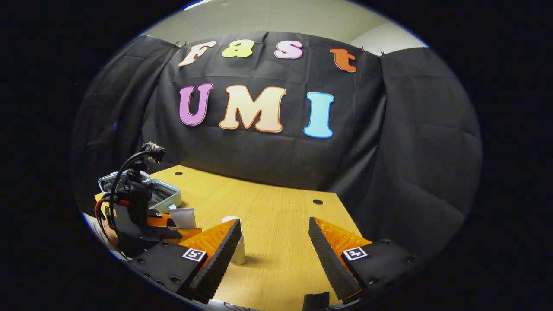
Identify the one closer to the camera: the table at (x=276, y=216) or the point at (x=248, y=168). The table at (x=276, y=216)
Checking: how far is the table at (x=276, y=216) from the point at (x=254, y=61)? Roughly 100.4 cm
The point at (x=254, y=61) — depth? Roughly 67.6 cm
